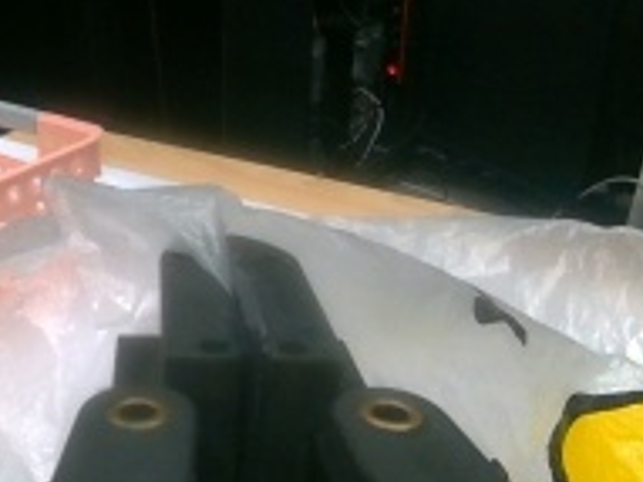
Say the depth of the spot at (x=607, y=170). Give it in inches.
67.0
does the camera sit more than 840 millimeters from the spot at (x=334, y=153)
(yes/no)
yes
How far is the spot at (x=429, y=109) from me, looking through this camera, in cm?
203.1
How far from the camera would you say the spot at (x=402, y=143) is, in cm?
208.7
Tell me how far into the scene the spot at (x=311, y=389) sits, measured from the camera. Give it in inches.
3.1
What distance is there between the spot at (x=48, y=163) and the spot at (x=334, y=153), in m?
1.674
